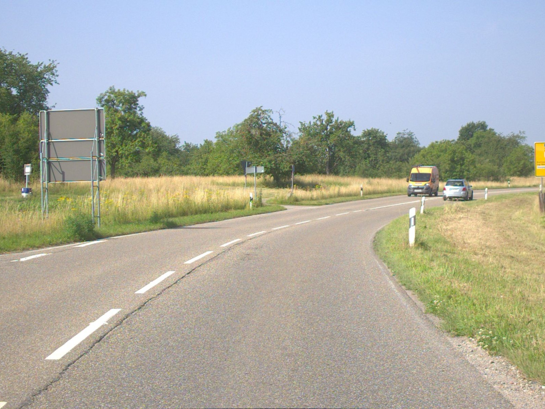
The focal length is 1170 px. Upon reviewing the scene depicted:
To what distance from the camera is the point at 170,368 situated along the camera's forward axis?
9579mm

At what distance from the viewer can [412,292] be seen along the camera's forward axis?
16.4 metres

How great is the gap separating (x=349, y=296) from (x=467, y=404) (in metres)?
7.58

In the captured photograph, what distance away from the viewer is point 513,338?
1040cm

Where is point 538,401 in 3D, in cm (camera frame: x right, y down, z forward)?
(188, 138, 826)

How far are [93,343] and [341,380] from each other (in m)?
2.98

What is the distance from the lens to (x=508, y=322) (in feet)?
37.4

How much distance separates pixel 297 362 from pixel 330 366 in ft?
1.02

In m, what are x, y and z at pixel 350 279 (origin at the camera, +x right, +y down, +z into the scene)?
(1.23, 1.18, 18.41)

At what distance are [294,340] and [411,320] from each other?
2195 millimetres

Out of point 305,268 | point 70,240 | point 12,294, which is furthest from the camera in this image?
point 70,240

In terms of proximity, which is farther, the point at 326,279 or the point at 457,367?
the point at 326,279

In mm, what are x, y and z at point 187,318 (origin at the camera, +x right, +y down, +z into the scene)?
(-957, 1266, 13107)

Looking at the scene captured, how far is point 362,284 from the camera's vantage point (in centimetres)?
1762

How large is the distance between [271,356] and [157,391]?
1945mm

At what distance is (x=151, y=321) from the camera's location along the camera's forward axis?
1277 centimetres

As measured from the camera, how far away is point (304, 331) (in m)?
12.0

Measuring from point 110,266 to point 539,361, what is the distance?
12576 mm

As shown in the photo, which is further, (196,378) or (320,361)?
(320,361)

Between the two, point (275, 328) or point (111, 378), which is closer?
point (111, 378)

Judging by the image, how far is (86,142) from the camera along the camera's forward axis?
38.8 m

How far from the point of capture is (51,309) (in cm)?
1393

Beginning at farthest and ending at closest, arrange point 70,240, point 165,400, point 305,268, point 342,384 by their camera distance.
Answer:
point 70,240
point 305,268
point 342,384
point 165,400
